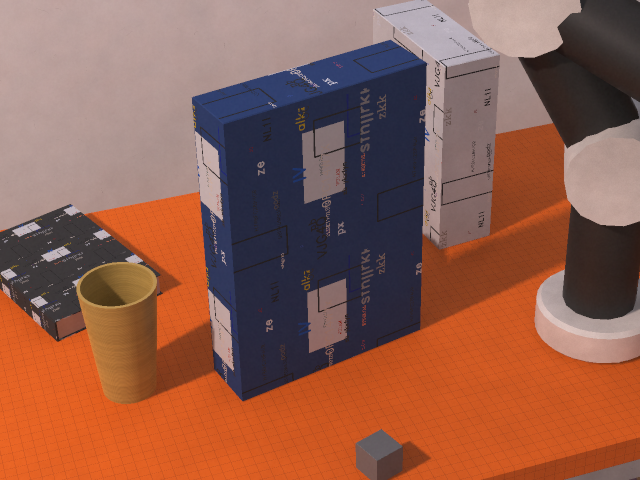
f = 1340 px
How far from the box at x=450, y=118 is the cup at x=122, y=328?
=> 38.7 cm.
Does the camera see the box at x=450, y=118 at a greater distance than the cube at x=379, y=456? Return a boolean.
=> True
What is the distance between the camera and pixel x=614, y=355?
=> 120.8 cm.
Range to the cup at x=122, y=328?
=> 112.9 cm.
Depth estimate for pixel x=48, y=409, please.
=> 118.1 cm.
